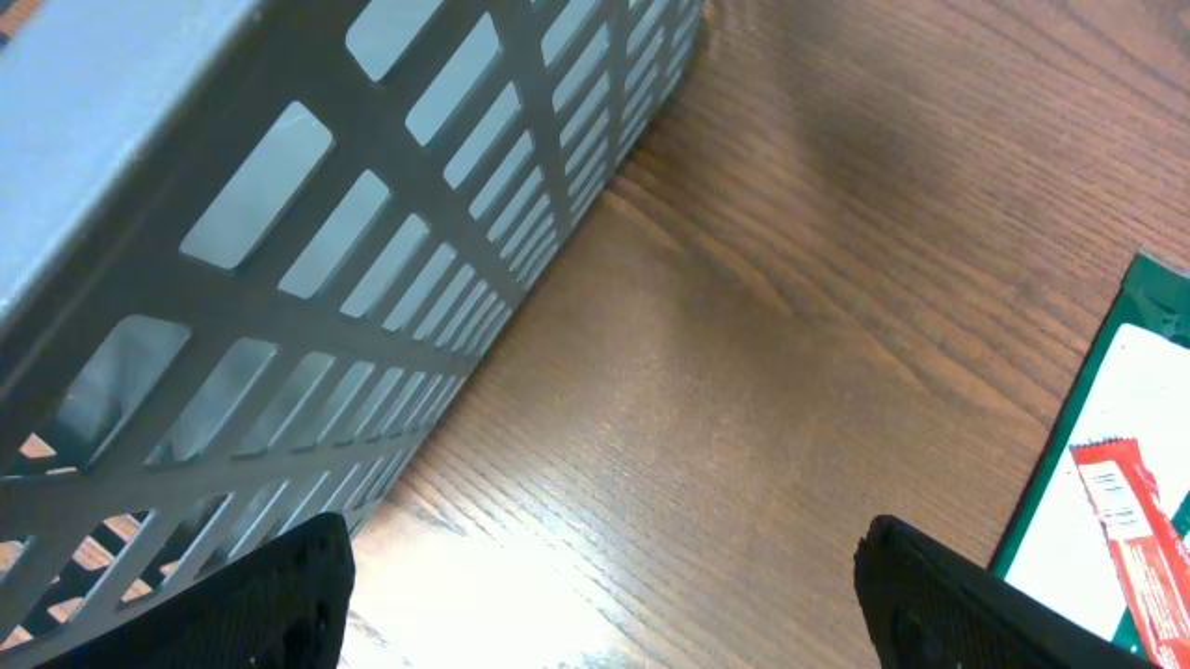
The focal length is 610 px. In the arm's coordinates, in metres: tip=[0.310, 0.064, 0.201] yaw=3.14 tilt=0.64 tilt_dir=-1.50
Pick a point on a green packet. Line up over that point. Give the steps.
Green packet: pixel (1129, 393)
Where the gripper would land: (618, 481)
Error right in the picture ~ 0.246 m
Error up in the picture ~ 0.043 m
Picture right, in the arm's axes = (cos(yaw), sin(yaw)) = (cos(3.14), sin(3.14)) = (-1.000, 0.002)
Picture up, in the arm's axes = (-sin(yaw), cos(yaw)) = (-0.002, -1.000)
Move = error right * picture right + error up * picture up = 0.246 * (-1.000, 0.002) + 0.043 * (-0.002, -1.000) = (-0.246, -0.043) m
Goal = tip + move = (0.310, 0.064) + (-0.246, -0.043) = (0.064, 0.021) m
Distance to move = sqrt((-0.246)**2 + (-0.043)**2) = 0.250 m
Lined up to begin with (within 0.02 m)? 0.250 >= 0.02, so no
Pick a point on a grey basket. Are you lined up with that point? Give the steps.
Grey basket: pixel (192, 138)
Where the gripper would land: (618, 481)
Error right in the picture ~ -0.054 m
Error up in the picture ~ 0.057 m
Picture right, in the arm's axes = (cos(yaw), sin(yaw)) = (cos(3.14), sin(3.14)) = (-1.000, 0.002)
Picture up, in the arm's axes = (-sin(yaw), cos(yaw)) = (-0.002, -1.000)
Move = error right * picture right + error up * picture up = -0.054 * (-1.000, 0.002) + 0.057 * (-0.002, -1.000) = (0.054, -0.057) m
Goal = tip + move = (0.310, 0.064) + (0.054, -0.057) = (0.364, 0.007) m
Distance to move = sqrt(0.054**2 + (-0.057)**2) = 0.079 m
Lined up (within 0.02 m)? 0.079 >= 0.02, so no
